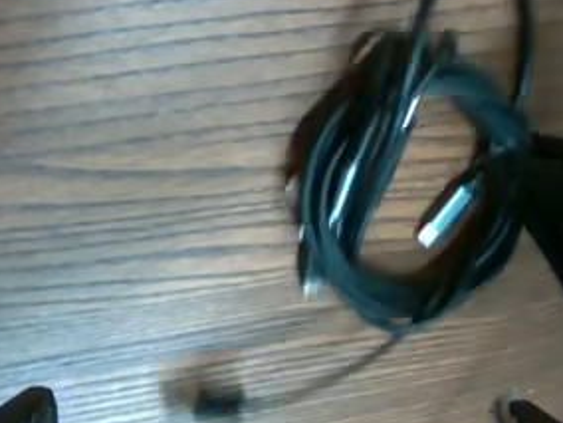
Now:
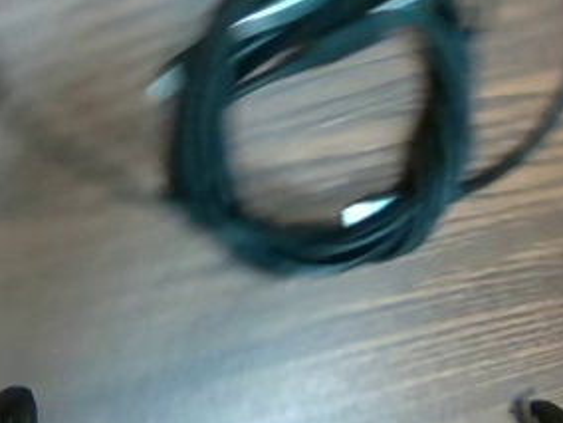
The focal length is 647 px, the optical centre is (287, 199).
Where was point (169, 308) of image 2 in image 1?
[156, 286]
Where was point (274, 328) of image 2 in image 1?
[248, 316]
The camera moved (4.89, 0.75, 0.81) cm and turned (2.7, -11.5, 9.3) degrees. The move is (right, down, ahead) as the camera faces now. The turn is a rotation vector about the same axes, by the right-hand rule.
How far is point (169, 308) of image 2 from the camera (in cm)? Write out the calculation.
In image 1: (156, 286)
Lens distortion: small
Corrected for the turn = (156, 286) rotated by (-2.7, 11.5, -9.3) degrees = (305, 325)
Shift in x = 305 - 169 = 136 px
Pixels from centre = 305 - 287 = 18 px
Depth = (focal length × move right - pixels from centre × move ahead) / shift = (647 × 4.89 - 18 × 0.81) / 136 = (3163.83 - 14.58) / 136 = 3149.25 / 136 = 23.2 cm
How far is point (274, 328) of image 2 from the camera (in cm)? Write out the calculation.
In image 1: (248, 316)
Lens distortion: small
Corrected for the turn = (248, 316) rotated by (-2.7, 11.5, -9.3) degrees = (401, 343)
Shift in x = 401 - 274 = 127 px
Pixels from centre = 401 - 287 = 114 px
Depth = (focal length × move right - pixels from centre × move ahead) / shift = (647 × 4.89 - 114 × 0.81) / 127 = (3163.83 - 92.34) / 127 = 3071.49 / 127 = 24.2 cm
